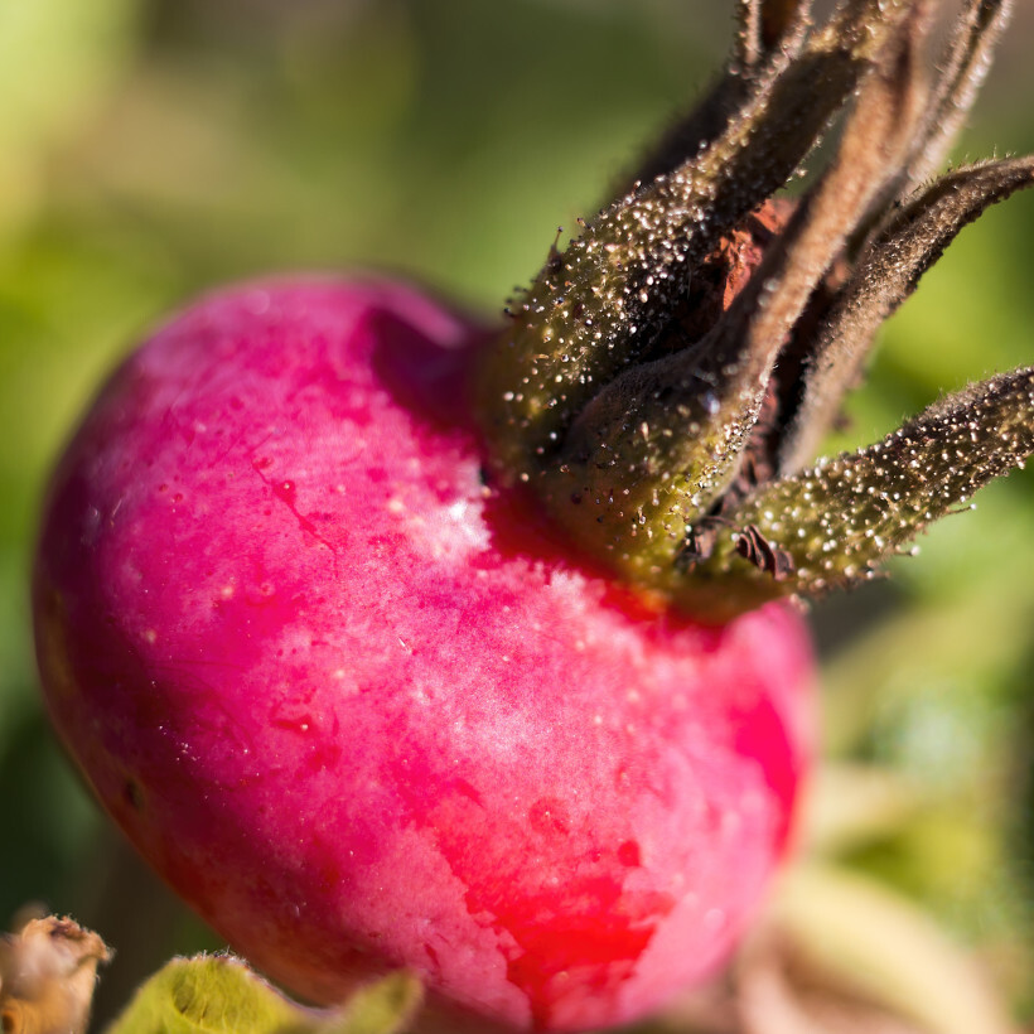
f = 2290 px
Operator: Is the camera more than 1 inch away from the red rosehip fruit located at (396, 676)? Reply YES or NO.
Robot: YES
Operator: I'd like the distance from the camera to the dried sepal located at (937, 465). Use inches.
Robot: about 2.5 inches
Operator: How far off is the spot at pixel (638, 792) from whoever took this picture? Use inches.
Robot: about 2.5 inches
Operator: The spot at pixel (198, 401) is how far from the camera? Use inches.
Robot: about 2.6 inches
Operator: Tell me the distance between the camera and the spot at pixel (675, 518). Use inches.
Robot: about 2.5 inches
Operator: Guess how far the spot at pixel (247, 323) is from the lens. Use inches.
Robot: about 2.7 inches
